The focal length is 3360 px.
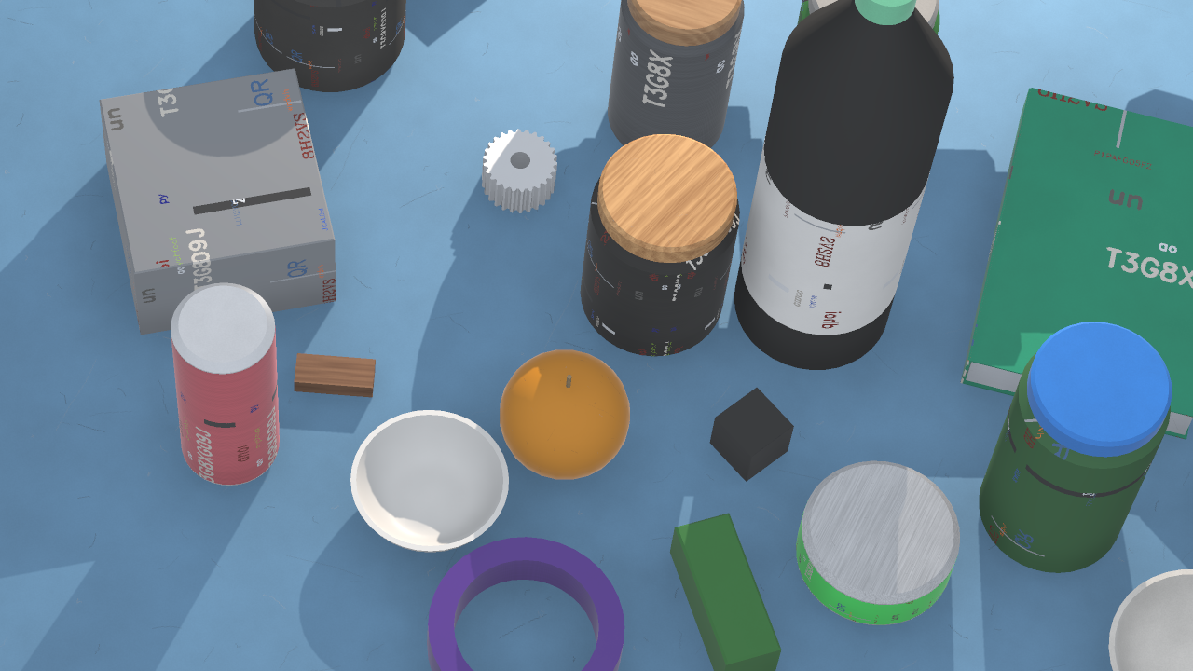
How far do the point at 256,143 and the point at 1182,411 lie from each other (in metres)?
0.53

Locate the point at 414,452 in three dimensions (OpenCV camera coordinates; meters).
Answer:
(-0.099, 0.063, 1.821)

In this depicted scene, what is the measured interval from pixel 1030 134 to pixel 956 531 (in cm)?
26.5

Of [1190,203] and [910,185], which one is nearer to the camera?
[910,185]

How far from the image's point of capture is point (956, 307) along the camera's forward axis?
6.226 ft

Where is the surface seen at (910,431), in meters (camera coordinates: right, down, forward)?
(0.173, 0.053, 1.857)

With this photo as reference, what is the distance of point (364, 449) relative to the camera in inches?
70.82

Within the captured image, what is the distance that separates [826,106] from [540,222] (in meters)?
0.29

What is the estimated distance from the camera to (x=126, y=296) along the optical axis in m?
1.87

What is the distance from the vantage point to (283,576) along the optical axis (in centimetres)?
178.9

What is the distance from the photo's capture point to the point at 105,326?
6.089 feet

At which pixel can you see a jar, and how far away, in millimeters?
(1076, 446), 1698 millimeters

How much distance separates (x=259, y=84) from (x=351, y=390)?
0.18m

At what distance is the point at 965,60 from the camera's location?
1981 millimetres

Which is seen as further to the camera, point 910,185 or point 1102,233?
point 1102,233

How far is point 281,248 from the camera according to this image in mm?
1809

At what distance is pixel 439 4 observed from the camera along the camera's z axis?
1.98 metres
